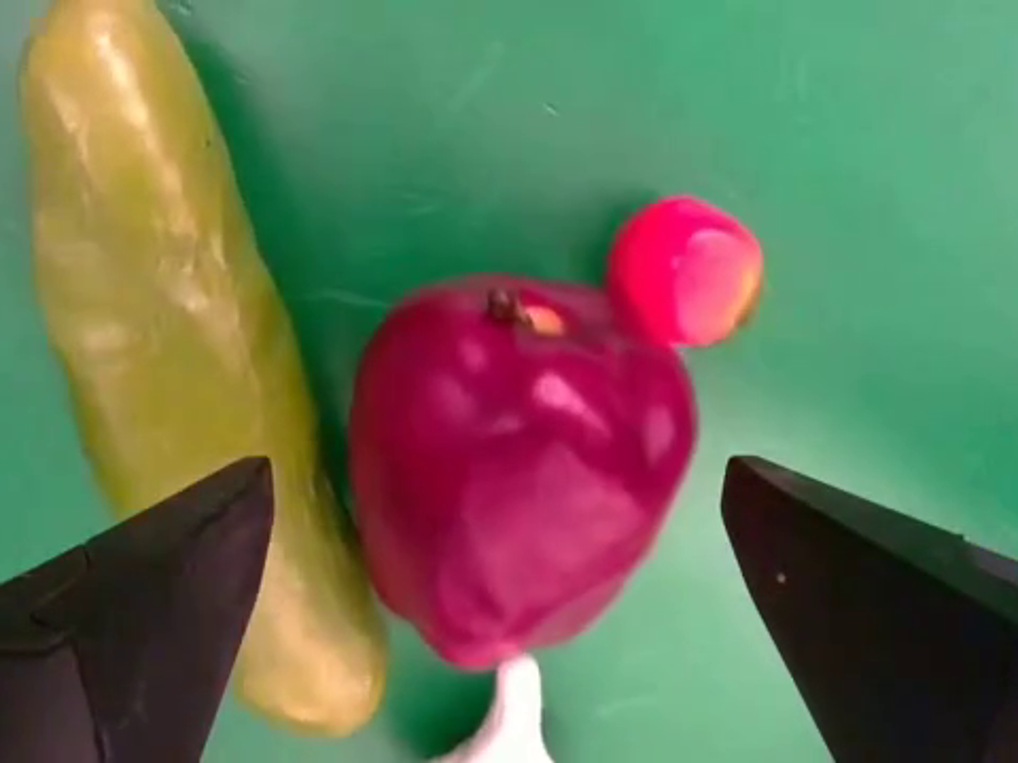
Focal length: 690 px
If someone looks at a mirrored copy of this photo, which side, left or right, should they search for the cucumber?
right
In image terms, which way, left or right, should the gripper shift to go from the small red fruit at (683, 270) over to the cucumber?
left
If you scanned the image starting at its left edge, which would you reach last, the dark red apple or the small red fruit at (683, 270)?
the small red fruit
